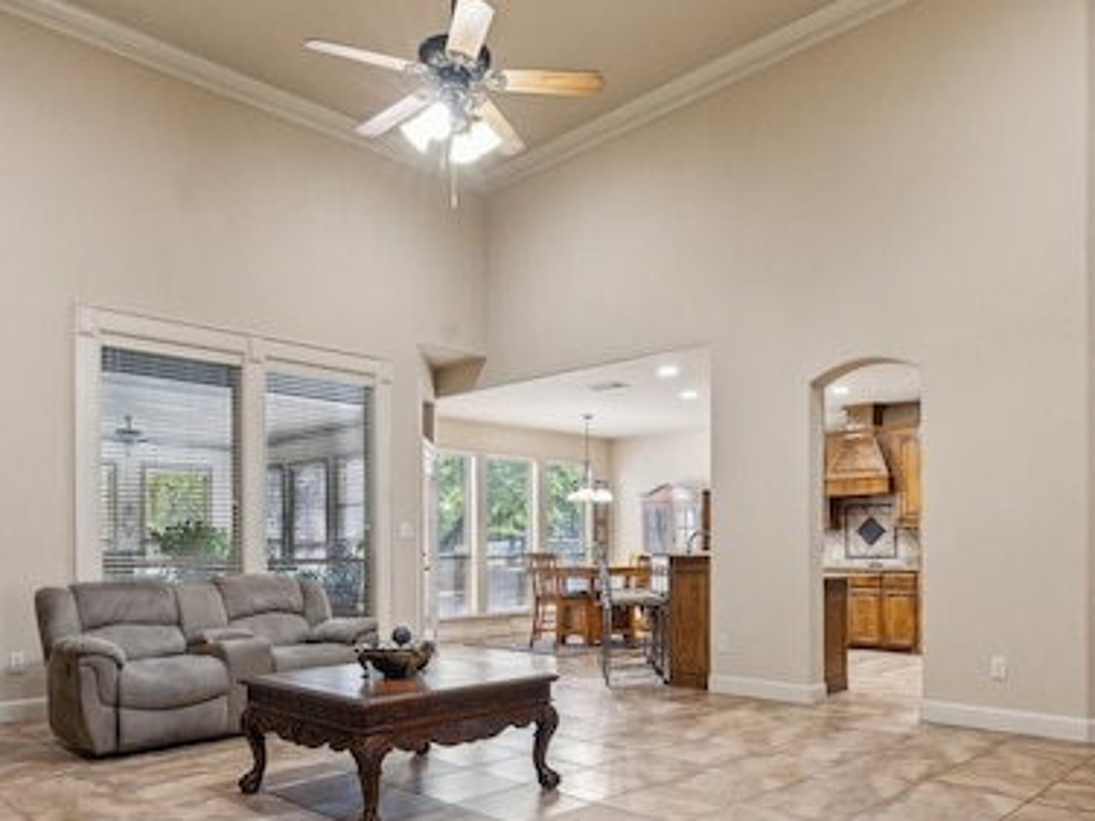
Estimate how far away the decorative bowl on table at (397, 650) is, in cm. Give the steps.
Edges: (356, 652), (435, 652)
Actual span ~ 33.6 cm
Span in the image = 435 - 356 = 79 px
Focal length ~ 900 px
Depth = focal length * actual span / span in the image = 900 * 33.6 / 79 = 382.8 cm
